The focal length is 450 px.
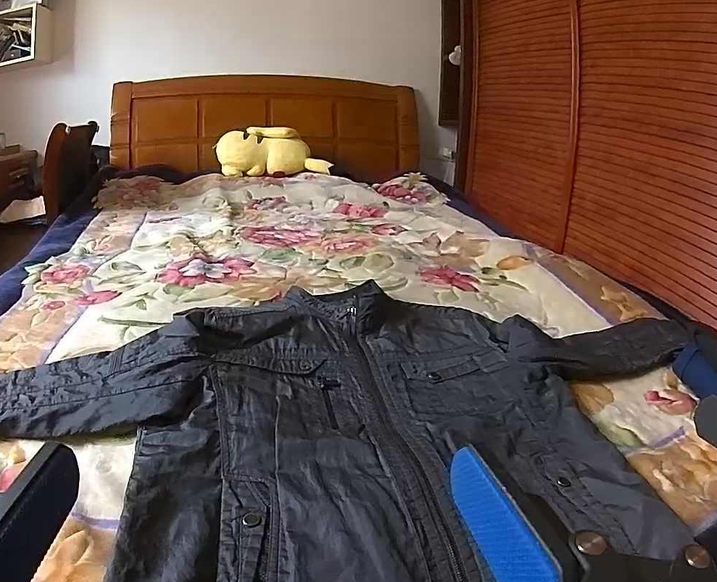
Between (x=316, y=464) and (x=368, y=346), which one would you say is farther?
(x=368, y=346)

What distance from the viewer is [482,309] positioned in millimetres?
818

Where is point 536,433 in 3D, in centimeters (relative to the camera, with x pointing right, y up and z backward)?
(21.4, -15.7, -47.7)

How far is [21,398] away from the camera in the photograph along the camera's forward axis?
0.402 metres

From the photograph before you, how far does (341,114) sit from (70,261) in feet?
4.767

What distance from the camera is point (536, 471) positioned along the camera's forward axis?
40.7 cm

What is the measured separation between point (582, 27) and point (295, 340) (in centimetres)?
123.2

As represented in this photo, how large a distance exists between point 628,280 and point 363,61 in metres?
1.583

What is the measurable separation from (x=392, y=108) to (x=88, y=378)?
75.94 inches

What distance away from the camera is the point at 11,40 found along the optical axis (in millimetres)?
1348

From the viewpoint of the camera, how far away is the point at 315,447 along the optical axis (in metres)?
0.412

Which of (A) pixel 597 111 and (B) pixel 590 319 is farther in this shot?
(A) pixel 597 111

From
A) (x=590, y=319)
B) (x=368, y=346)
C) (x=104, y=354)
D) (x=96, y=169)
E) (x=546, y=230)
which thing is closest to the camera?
(x=104, y=354)

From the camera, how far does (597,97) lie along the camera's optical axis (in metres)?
1.056

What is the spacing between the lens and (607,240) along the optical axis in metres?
1.090

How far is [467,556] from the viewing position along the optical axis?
0.293 m

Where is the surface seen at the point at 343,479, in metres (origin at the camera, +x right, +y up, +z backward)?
(-0.009, -0.164, -0.369)

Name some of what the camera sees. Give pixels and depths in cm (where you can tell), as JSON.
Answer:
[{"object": "plush toy", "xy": [268, 152], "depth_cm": 170.7}, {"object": "wardrobe", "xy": [638, 90]}, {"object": "jacket", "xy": [312, 475], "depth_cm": 37.4}, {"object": "bed", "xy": [203, 243]}]
